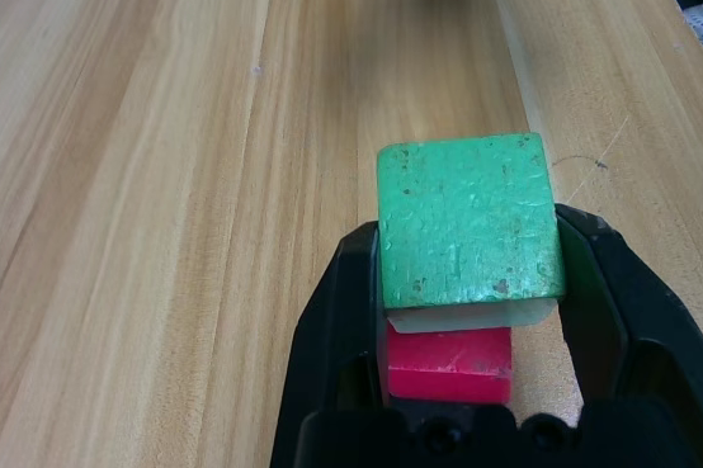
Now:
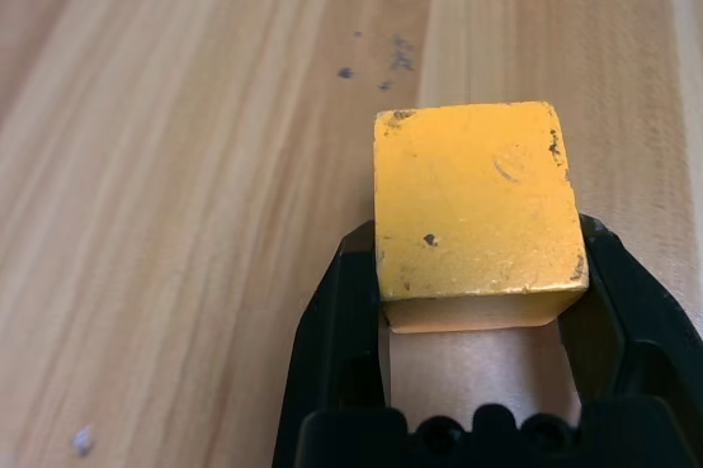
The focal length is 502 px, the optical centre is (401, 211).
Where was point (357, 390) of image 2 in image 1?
on the gripper
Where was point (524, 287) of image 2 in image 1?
moved
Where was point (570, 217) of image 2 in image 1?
moved
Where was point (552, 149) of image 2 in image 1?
moved
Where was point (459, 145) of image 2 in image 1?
moved
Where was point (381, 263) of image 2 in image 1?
moved
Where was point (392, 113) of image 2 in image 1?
moved
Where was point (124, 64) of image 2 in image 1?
out of view
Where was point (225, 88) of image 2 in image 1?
out of view
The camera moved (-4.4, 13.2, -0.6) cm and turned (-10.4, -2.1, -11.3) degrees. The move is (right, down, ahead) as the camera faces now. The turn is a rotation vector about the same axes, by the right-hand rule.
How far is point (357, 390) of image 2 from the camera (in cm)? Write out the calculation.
Same point in image 1: it moves with the camera, so can't triangulate
Depth by eye ≈ 8.0 cm
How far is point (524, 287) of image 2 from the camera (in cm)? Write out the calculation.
Same point in image 1: it moved, so can't triangulate
Depth by eye ≈ 9.0 cm
